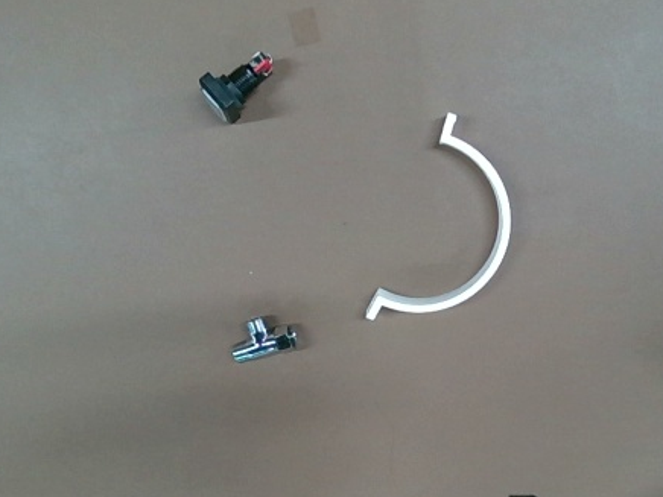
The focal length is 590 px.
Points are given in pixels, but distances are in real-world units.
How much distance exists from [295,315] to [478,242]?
18.2 cm

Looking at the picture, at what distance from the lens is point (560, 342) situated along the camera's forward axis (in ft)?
1.744

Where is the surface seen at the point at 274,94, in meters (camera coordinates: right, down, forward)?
(-0.049, -0.135, 0.535)

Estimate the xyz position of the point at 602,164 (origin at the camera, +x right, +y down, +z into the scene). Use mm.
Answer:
(240, -74, 509)

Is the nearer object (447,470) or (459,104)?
(459,104)

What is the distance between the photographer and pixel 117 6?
543 mm

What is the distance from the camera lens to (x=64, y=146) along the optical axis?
56.3 centimetres

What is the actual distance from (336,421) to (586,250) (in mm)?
285

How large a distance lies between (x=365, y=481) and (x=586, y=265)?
0.297 metres

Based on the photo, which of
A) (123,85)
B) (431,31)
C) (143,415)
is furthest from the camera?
(143,415)

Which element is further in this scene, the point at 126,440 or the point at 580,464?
the point at 126,440

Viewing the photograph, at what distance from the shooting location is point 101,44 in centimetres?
54.8

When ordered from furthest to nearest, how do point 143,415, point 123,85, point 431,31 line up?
point 143,415, point 123,85, point 431,31

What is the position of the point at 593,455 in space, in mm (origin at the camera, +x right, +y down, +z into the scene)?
(254, 200, 540)

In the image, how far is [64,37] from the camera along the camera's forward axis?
0.551 meters

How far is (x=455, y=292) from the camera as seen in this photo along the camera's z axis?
1.742 ft

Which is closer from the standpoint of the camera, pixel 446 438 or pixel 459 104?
pixel 459 104

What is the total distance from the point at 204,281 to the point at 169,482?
0.696ft

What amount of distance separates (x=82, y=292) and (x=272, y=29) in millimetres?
302

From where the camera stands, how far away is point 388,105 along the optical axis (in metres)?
0.525

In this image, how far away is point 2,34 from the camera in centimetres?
55.8

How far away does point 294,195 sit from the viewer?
544mm

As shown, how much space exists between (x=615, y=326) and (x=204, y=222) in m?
0.392
